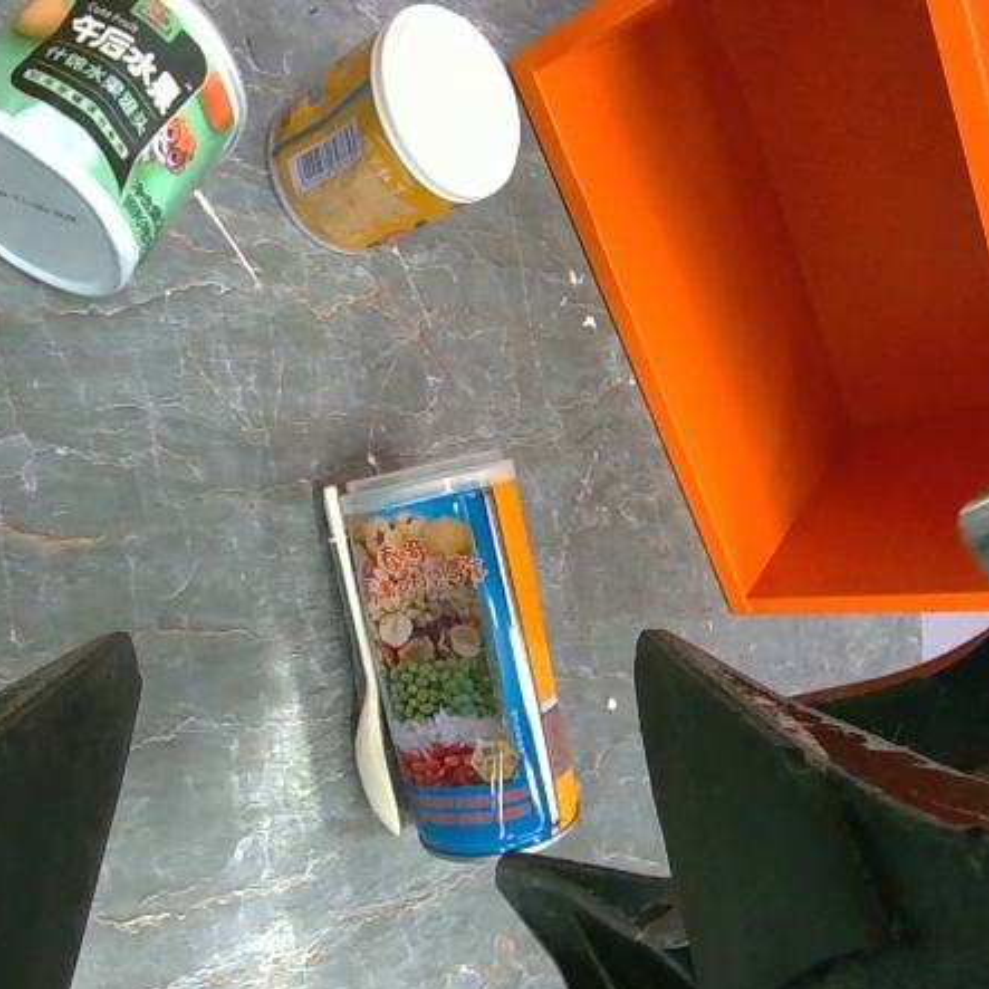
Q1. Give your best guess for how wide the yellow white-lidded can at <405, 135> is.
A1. Around 63 millimeters

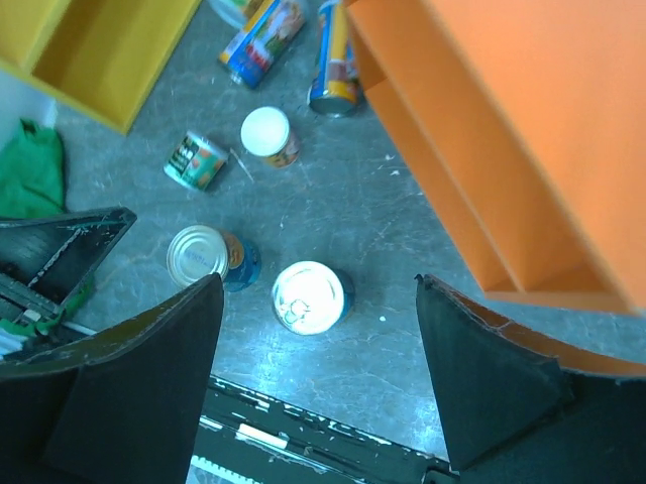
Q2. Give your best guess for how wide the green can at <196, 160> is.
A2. Around 65 millimeters

